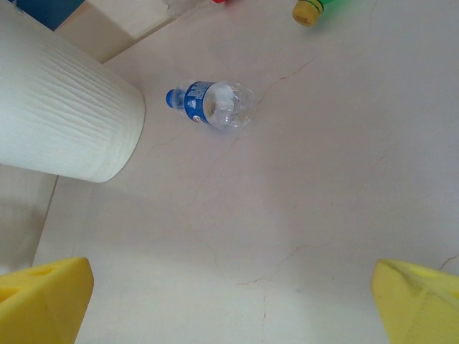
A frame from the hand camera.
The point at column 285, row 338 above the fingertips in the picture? no
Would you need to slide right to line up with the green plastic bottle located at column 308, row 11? yes
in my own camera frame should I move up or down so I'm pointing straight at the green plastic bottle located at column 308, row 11 up
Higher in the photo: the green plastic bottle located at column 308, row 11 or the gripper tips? the green plastic bottle located at column 308, row 11
